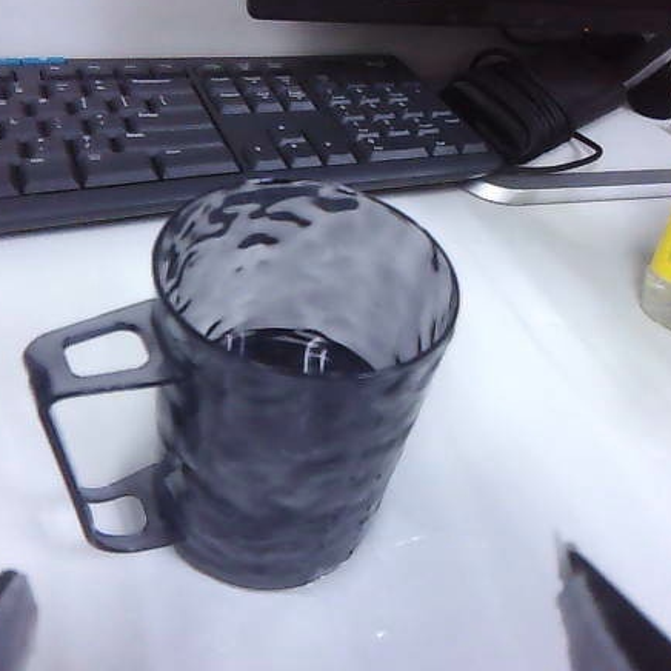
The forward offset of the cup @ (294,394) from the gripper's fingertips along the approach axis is 2.2 inches.
